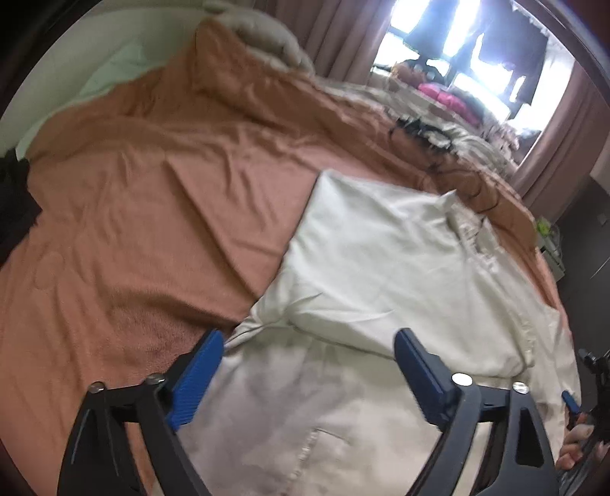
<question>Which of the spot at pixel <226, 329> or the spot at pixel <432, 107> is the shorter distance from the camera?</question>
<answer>the spot at pixel <226, 329></answer>
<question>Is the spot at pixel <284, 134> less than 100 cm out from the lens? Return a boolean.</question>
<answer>true</answer>
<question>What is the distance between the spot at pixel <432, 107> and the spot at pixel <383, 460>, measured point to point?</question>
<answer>159.6 cm</answer>
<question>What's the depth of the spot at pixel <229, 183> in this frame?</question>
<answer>30.7 cm</answer>
